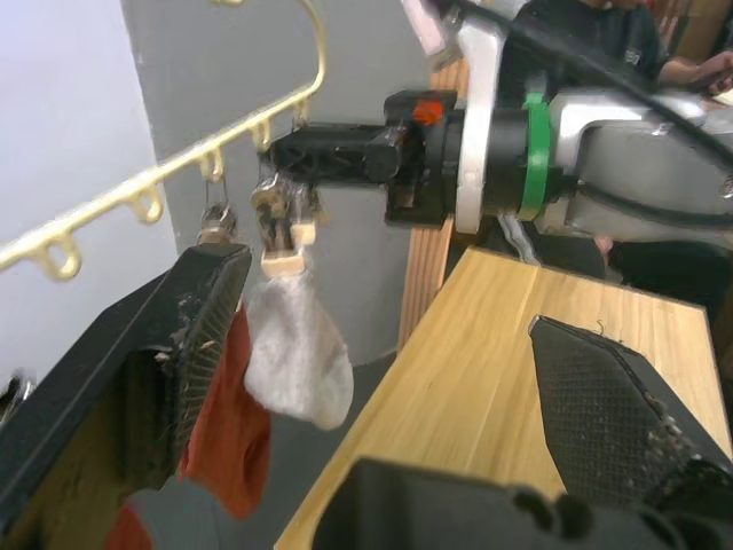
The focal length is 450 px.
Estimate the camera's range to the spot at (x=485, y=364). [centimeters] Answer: It's about 41.4 cm away.
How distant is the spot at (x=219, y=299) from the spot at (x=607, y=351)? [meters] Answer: ~0.070 m
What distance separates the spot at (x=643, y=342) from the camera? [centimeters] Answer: 41.3 cm from the camera.
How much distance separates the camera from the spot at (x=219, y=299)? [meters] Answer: I'd estimate 0.077 m.
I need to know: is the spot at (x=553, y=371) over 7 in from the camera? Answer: no
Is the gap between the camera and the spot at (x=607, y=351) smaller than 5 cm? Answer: no
